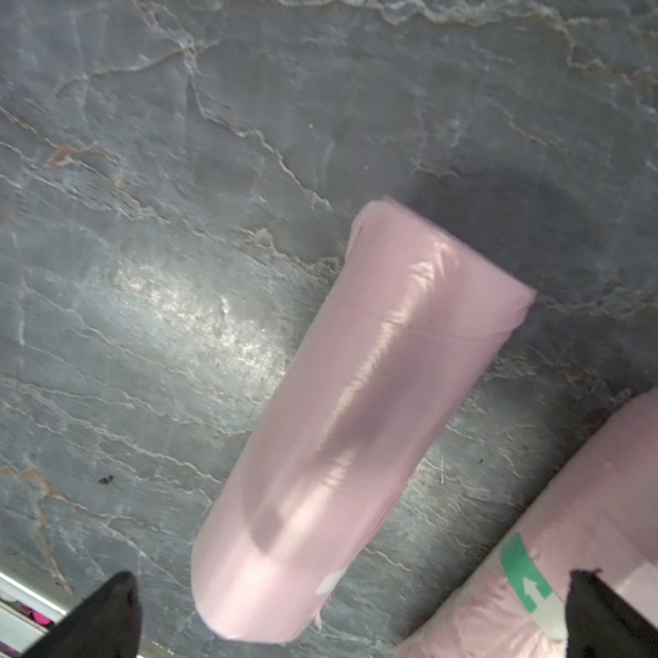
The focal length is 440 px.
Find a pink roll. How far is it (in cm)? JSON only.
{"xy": [420, 313], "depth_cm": 9.8}
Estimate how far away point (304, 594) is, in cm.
12.5
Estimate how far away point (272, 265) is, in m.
0.142
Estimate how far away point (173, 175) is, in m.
0.137
